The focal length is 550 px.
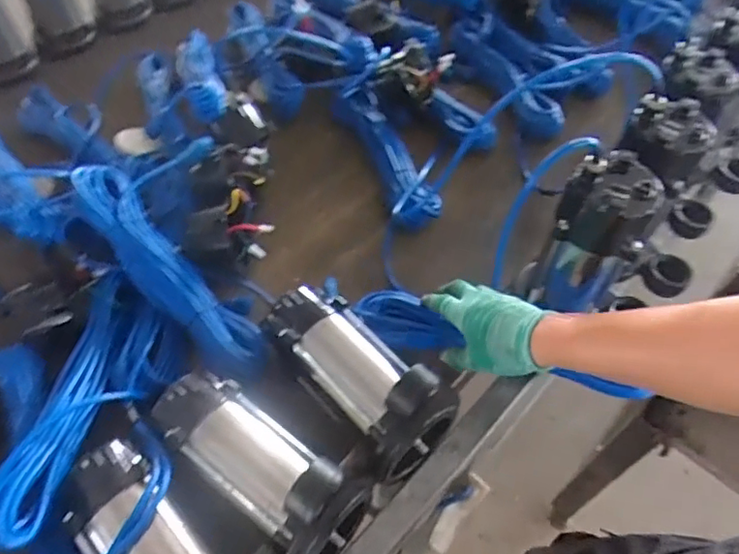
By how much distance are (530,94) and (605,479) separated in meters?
0.701

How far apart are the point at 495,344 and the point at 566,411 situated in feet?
3.064

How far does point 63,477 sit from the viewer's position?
542 mm

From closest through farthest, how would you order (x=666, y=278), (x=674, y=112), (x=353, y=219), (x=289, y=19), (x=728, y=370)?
(x=728, y=370) → (x=674, y=112) → (x=666, y=278) → (x=353, y=219) → (x=289, y=19)

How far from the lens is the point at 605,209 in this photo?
54.7cm

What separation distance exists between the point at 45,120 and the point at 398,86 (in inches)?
22.83

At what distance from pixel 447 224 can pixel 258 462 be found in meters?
0.455

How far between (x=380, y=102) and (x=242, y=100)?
23.7 centimetres

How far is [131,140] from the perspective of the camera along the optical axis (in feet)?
2.943

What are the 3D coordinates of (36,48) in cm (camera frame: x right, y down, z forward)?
(-63.8, -43.7, 105.7)

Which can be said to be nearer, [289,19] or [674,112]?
[674,112]

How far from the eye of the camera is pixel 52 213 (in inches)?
28.45

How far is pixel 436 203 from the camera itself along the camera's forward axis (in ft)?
2.654

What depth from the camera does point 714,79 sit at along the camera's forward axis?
2.203ft

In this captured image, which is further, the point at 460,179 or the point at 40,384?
the point at 460,179

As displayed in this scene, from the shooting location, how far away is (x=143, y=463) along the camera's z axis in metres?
0.534

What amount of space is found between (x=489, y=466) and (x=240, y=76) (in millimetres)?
1051

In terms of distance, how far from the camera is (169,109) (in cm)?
84.2

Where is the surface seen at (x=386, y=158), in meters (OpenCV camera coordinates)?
(0.028, -0.188, 0.875)

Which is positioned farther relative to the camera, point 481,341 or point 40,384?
point 40,384

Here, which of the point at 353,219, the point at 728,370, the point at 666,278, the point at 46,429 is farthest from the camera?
the point at 353,219

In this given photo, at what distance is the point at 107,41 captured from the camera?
3.746 feet

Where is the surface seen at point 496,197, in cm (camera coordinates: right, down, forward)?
(21.1, -13.3, 91.9)
